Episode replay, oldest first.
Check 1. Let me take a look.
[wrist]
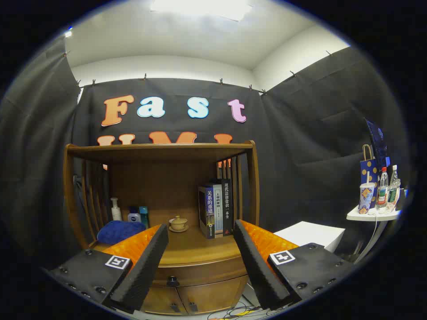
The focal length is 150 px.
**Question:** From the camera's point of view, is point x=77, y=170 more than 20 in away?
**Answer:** yes

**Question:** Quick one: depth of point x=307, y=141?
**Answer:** 49.2 in

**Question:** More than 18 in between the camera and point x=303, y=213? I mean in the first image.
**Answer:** yes

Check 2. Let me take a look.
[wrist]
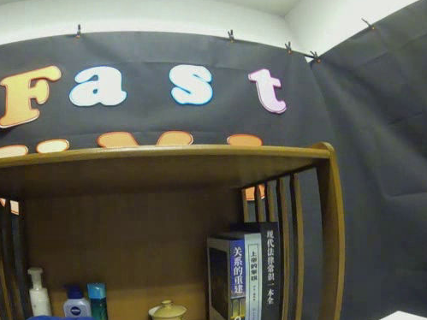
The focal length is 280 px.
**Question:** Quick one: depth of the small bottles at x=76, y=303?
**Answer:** 19.9 in

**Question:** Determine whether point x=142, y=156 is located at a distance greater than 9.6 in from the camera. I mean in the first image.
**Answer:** yes

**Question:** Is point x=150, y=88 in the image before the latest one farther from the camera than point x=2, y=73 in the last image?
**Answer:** yes

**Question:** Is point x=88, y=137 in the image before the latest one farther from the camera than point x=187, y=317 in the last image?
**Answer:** yes

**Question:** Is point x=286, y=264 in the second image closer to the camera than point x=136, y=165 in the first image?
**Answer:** yes

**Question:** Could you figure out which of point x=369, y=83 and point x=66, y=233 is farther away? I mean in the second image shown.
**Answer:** point x=369, y=83

